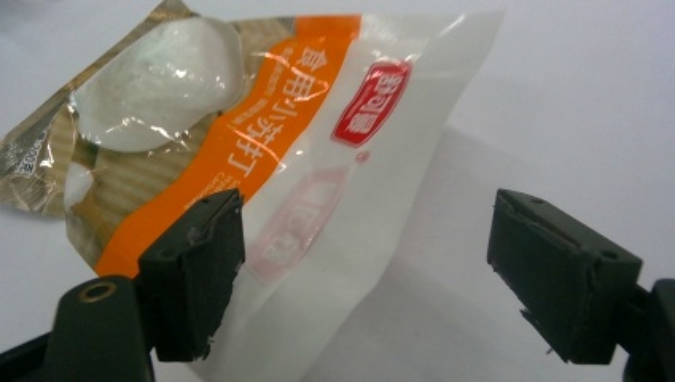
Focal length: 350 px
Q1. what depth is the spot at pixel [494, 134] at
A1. 0.173 m

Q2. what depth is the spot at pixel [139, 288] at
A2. 0.065 m

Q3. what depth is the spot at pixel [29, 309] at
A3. 0.151 m

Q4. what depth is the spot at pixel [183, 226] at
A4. 0.075 m

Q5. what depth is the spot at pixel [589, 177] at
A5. 0.159 m

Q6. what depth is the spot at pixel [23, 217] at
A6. 0.172 m

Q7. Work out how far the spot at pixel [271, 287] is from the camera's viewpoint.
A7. 0.142 m

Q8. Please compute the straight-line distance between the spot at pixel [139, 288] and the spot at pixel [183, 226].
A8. 0.015 m

